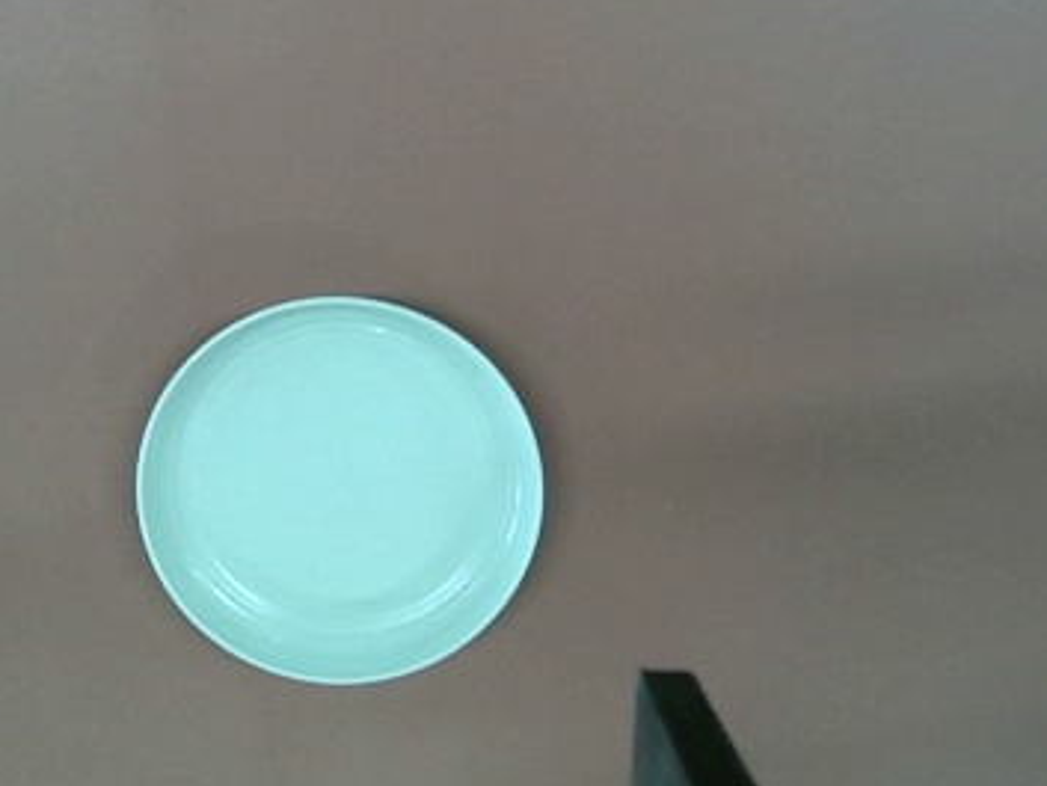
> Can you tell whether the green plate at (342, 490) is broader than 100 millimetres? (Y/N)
Y
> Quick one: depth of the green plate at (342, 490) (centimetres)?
Its depth is about 57.6 centimetres.
